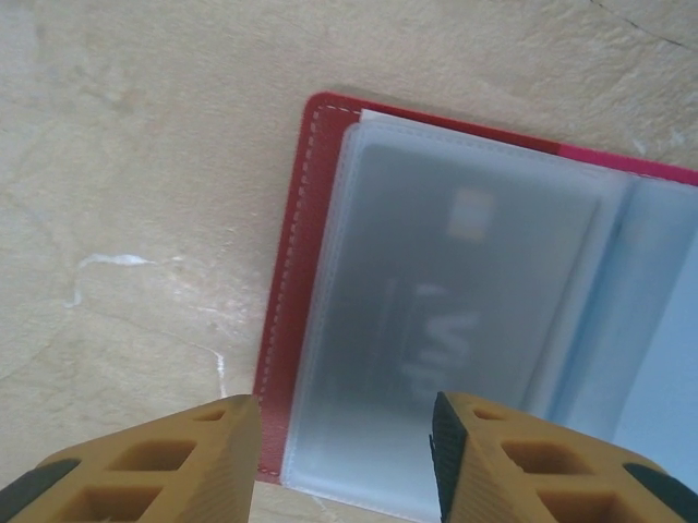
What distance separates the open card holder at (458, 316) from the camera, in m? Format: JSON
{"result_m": 0.101}

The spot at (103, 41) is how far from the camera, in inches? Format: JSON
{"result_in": 4.2}

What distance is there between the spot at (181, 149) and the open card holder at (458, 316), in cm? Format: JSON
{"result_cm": 8.1}

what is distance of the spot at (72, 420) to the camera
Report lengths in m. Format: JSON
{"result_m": 0.131}

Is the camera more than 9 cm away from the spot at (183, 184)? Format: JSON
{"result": true}

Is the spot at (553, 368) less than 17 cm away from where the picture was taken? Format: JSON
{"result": true}

